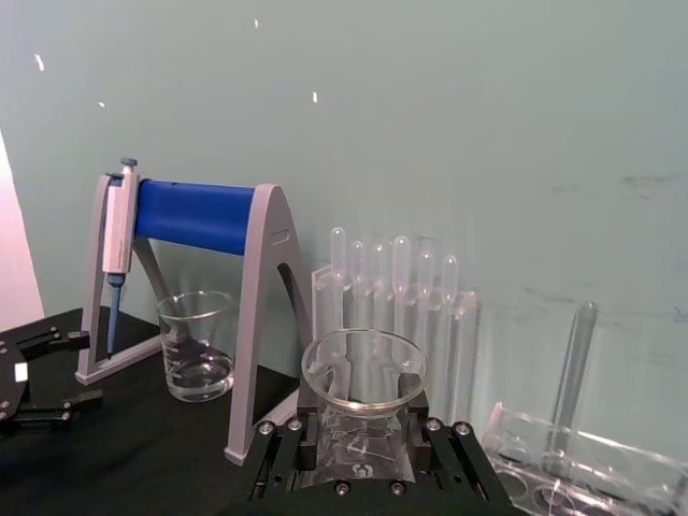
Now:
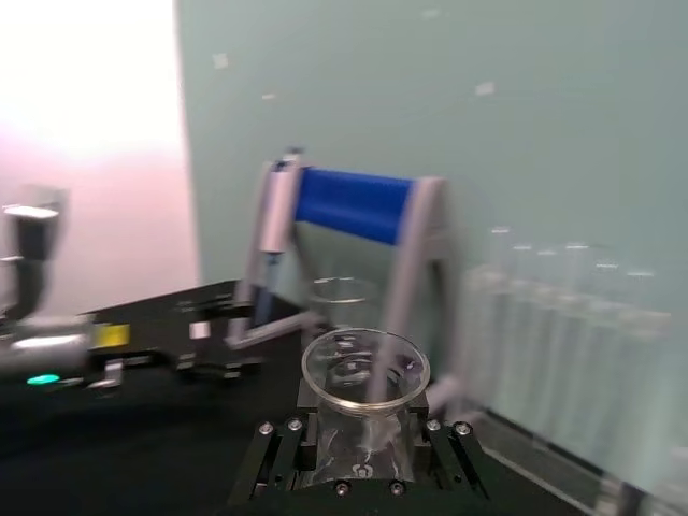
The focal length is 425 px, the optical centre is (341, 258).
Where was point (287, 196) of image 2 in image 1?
[126, 211]
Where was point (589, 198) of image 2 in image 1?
[412, 196]
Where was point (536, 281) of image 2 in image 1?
[375, 275]
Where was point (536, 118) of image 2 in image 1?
[363, 126]
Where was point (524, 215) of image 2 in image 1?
[361, 215]
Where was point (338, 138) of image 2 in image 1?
[181, 148]
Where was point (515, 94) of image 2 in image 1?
[342, 104]
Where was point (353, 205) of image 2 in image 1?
[197, 217]
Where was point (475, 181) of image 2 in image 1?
[317, 186]
